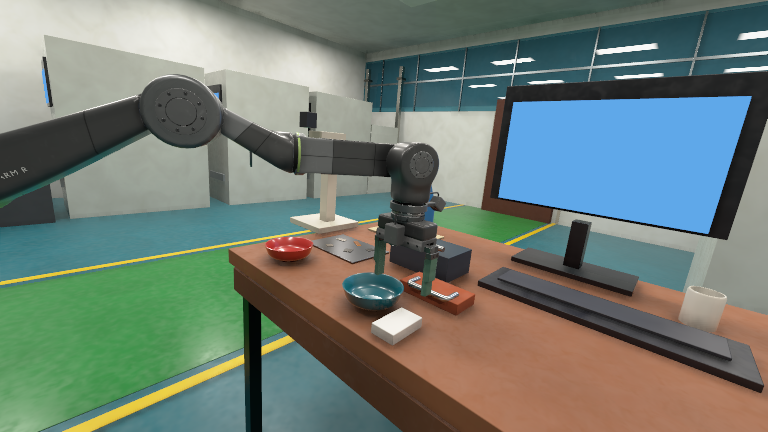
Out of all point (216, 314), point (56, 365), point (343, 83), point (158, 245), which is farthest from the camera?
point (343, 83)

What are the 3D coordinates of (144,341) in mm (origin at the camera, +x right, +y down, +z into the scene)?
(-1316, 690, 1754)

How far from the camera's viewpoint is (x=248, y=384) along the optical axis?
115.1 centimetres

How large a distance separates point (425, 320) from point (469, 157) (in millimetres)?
6403

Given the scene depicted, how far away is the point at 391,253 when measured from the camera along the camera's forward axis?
3.460 feet

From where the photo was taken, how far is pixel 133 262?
9.027ft

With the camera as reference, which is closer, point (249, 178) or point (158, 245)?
point (158, 245)

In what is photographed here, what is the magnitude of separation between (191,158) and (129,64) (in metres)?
1.283

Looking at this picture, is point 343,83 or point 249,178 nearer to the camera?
point 249,178

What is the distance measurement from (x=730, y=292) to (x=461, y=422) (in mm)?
2325

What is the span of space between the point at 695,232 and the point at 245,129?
1185 millimetres

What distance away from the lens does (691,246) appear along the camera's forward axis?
455.5 cm

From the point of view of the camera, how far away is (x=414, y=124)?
7591 millimetres

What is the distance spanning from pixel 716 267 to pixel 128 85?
582.5 cm

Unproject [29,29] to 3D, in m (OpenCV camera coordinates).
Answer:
(-4.680, -2.462, 4.214)

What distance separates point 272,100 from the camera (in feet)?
17.433

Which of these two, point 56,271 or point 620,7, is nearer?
point 56,271

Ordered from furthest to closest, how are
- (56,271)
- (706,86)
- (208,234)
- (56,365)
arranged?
(208,234)
(56,271)
(56,365)
(706,86)

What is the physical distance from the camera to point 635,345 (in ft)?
2.289

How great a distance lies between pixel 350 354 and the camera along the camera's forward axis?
674 millimetres

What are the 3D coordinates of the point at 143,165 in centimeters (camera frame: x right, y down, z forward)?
(-316.9, -66.5, 420.6)

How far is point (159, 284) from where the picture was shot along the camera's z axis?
239.5 cm

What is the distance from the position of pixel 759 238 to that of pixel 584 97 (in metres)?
1.656
